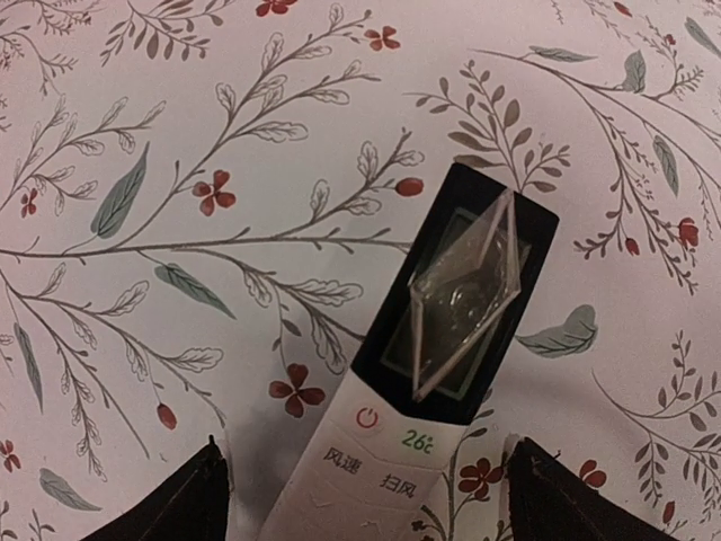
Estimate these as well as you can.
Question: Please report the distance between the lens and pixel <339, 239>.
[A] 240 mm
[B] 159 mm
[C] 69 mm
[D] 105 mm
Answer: D

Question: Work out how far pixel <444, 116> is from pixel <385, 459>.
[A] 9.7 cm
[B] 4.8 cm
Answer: A

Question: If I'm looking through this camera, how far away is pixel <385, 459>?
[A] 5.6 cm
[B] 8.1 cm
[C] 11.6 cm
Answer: B

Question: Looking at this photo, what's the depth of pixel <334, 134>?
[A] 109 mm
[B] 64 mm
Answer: A

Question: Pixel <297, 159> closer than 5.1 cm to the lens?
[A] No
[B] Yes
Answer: A

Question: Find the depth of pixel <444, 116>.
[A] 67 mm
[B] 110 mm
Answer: B

